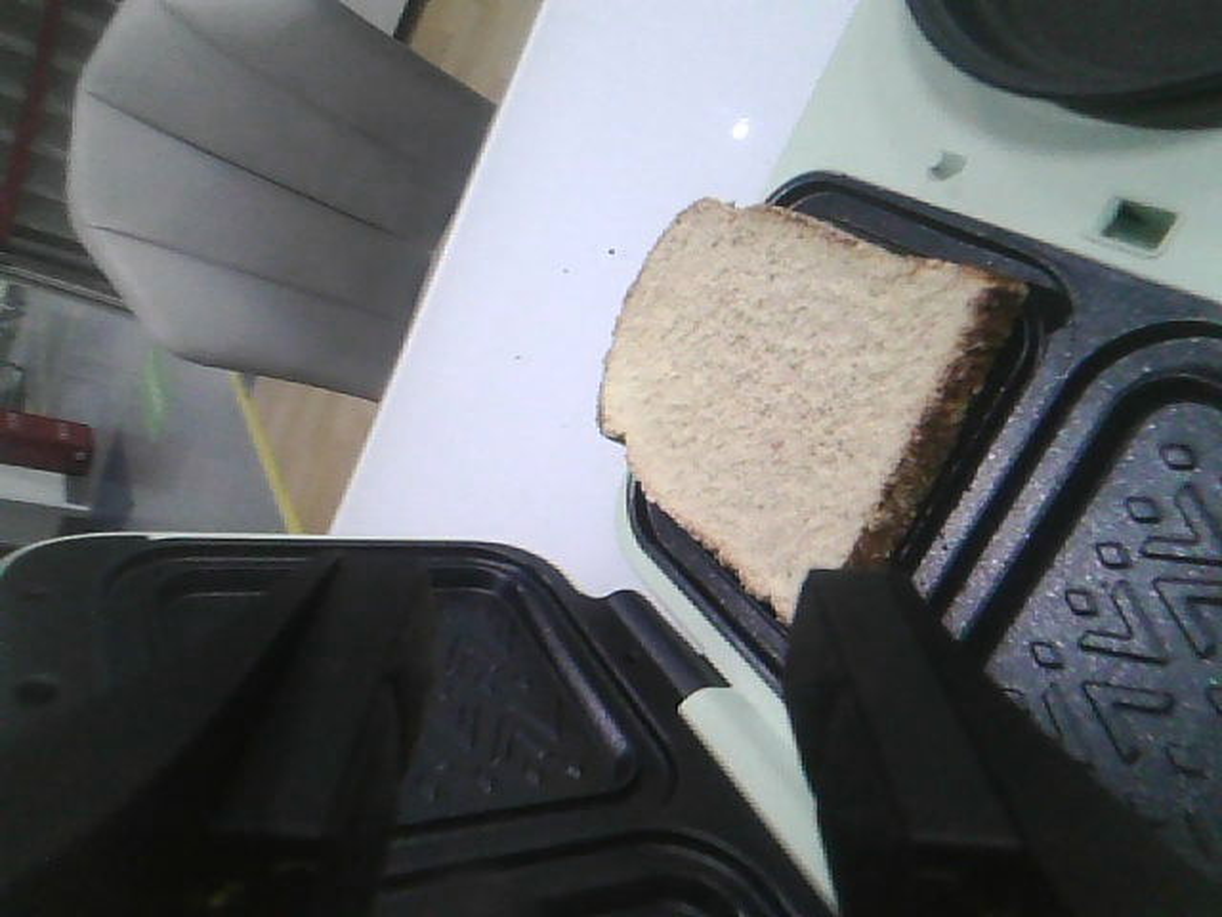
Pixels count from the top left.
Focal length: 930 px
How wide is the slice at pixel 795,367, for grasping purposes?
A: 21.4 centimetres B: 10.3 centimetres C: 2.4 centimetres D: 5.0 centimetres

B: 10.3 centimetres

